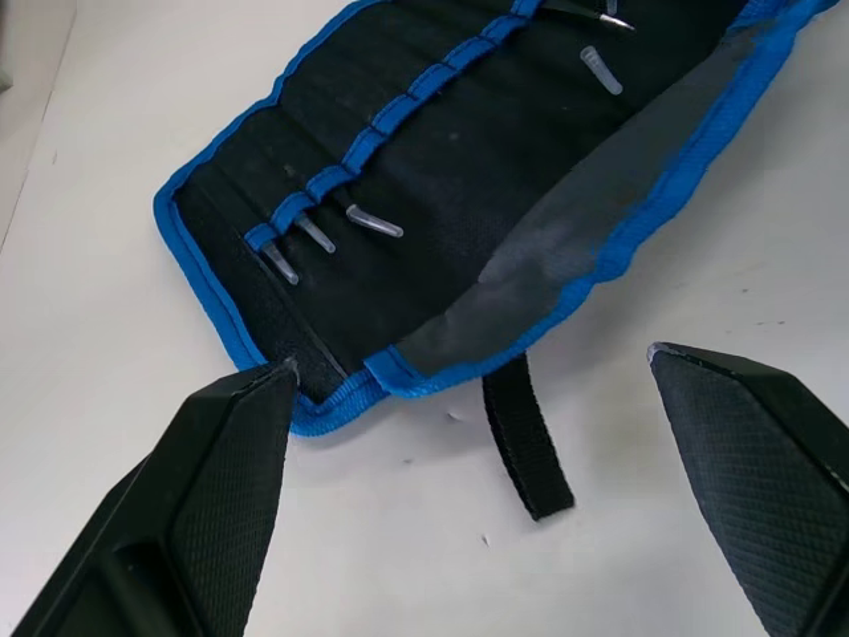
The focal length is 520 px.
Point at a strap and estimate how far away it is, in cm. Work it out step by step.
Location: (529, 442)
Edge pixels: (498, 448), (548, 432)
Span in the image = sqrt((548 - 498)**2 + (448 - 432)**2) = 52 px
Physical span ~ 1.3 cm
Depth = focal length * physical span / span in the image = 520 * 1.3 / 52 = 13.0 cm
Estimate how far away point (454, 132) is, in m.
0.178
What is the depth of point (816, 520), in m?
0.060
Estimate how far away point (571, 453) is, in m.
0.121
